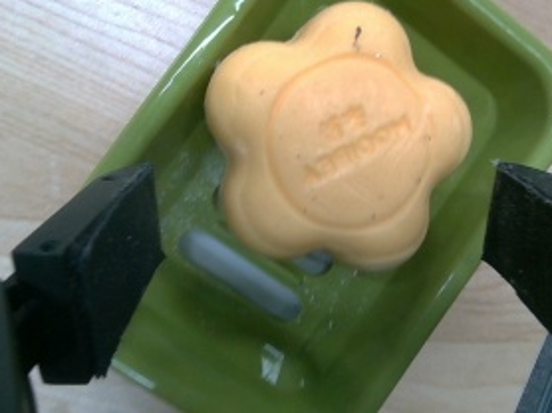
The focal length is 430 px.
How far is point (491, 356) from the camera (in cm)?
14.9
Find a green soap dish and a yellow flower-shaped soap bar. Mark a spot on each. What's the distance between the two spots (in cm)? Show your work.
Green soap dish: at (221, 358), depth: about 12.7 cm
Yellow flower-shaped soap bar: at (342, 130), depth: about 10.2 cm
Difference in the image plane: about 7.3 cm
Depth difference = 12.7 - 10.2 = 2.5 cm
Distance = sqrt(difference in the image plane^2 + depth difference^2) = sqrt(7.3^2 + 2.5^2) = 7.7 cm
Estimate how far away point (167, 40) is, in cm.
13.2
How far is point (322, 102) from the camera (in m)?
0.101
